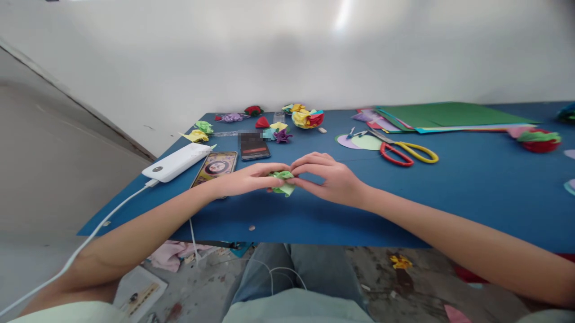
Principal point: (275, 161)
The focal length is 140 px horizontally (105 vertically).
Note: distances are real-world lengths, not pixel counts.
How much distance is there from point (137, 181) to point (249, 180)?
312 millimetres

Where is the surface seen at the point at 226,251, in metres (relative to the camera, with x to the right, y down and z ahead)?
(-0.306, 0.740, 0.882)

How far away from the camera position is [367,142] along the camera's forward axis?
0.394 meters

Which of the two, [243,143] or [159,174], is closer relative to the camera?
[159,174]

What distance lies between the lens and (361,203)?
7.19 inches

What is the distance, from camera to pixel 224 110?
0.646 metres

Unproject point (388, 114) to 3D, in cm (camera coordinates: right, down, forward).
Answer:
(40.6, -22.4, 51.3)

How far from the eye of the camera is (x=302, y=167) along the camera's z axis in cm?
20.4

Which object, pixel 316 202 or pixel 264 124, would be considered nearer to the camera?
pixel 316 202

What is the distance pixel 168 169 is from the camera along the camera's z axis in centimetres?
30.9

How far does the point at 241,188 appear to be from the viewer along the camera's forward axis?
0.182m

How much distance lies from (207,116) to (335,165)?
2.018 ft

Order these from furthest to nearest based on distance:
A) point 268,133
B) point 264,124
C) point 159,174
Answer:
point 264,124 → point 268,133 → point 159,174

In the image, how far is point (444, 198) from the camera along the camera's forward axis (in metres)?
0.245

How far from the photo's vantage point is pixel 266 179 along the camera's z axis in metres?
0.184

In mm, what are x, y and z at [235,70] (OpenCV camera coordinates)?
(-173, -519, 606)

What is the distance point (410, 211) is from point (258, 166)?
8.35 inches

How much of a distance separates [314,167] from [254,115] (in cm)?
47.5

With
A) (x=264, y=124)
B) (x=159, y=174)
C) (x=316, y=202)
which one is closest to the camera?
(x=316, y=202)

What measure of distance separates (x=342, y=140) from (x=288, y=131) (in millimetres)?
170

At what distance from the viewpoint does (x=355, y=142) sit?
1.298 ft

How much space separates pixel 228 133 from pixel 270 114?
23.6 centimetres

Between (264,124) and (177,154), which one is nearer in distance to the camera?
(177,154)
